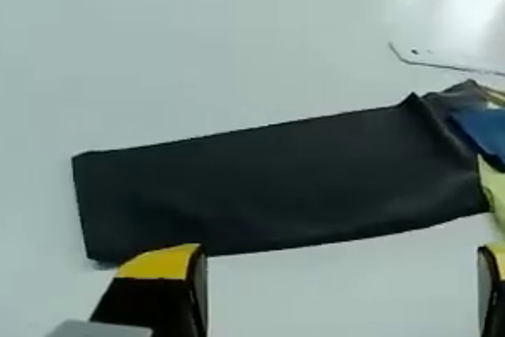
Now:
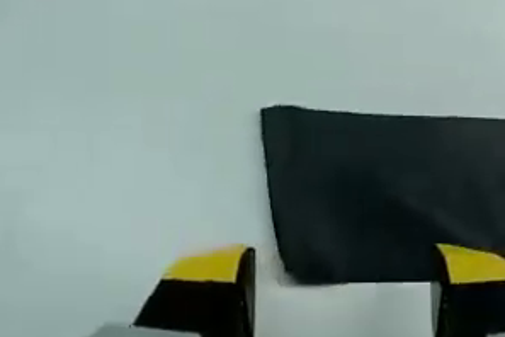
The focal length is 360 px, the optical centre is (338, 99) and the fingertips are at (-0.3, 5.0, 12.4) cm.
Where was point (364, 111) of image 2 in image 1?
[158, 141]
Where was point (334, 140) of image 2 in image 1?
[132, 171]
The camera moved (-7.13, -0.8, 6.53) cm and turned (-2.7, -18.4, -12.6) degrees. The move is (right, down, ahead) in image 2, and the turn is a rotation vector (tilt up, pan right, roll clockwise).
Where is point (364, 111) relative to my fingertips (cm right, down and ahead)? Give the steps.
Match in image 1: (158, 141)
Lens distortion: too large to triangulate
Estimated depth ≈ 20.3 cm
Right of the camera = (x - centre x) * depth / focal length = (364 - 338) * 20.3 / 360 = 1.5 cm
Down from the camera = (y - centre y) * depth / focal length = (111 - 99) * 20.3 / 360 = 0.7 cm
From the fingertips = (right, down, depth) - fingertips = (1.5, 0.7, 20.3) - (-0.3, 5.0, 12.4) = (1.8, -4.3, 7.9) cm
Would the fingertips close on that exact spot? no
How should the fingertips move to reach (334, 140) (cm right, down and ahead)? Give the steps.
Match in image 1: (132, 171)
Lens distortion: too large to triangulate
Estimated depth ≈ 18.1 cm
Right of the camera = (x - centre x) * depth / focal length = (334 - 338) * 18.1 / 360 = -0.2 cm
Down from the camera = (y - centre y) * depth / focal length = (140 - 99) * 18.1 / 360 = 2.1 cm
From the fingertips = (right, down, depth) - fingertips = (-0.2, 2.1, 18.1) - (-0.3, 5.0, 12.4) = (0.1, -2.9, 5.7) cm
Would the fingertips close on that exact spot? no
